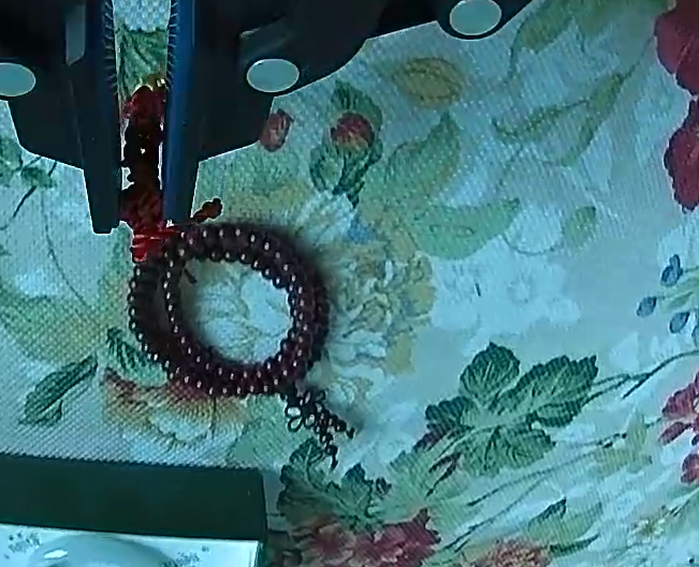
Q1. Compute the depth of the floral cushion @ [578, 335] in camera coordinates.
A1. 0.245 m.

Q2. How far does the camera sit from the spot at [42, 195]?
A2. About 0.179 m from the camera.

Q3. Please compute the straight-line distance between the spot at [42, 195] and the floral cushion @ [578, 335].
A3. ~0.196 m

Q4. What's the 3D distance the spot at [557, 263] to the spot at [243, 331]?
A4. Roughly 0.113 m.

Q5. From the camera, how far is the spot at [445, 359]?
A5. 0.239 m or so.

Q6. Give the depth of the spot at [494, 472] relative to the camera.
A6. Somewhere near 0.277 m.

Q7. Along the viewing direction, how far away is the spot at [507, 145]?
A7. Maybe 0.200 m.

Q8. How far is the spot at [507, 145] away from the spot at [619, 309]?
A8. That's roughly 0.086 m.

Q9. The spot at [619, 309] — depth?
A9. Close to 0.243 m.

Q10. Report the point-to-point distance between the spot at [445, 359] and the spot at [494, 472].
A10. approx 0.072 m

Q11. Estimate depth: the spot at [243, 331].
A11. Looks like 0.217 m.

